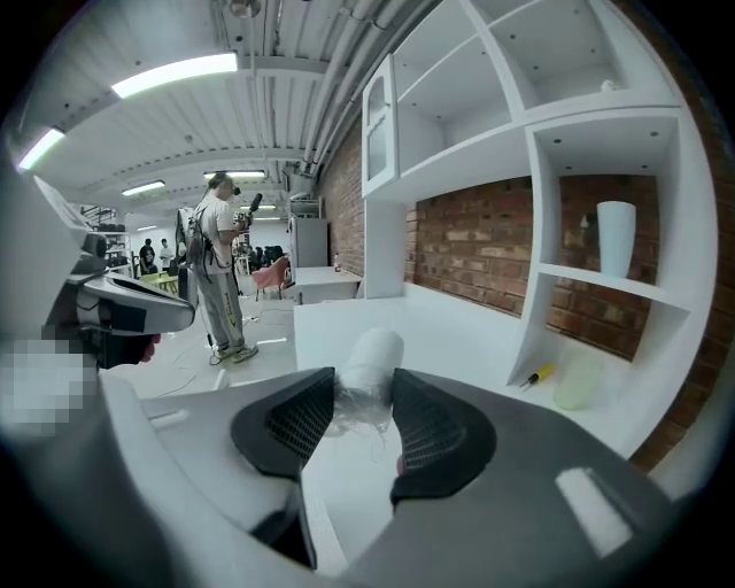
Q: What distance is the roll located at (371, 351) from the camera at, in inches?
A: 4.3 in
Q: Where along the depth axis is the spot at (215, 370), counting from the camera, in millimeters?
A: 1274 mm
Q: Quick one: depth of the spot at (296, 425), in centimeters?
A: 6.2 cm
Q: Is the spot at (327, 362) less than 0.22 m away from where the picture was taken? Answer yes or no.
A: no
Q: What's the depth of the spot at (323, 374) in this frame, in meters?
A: 0.091 m
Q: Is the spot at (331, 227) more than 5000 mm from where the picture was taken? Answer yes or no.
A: no
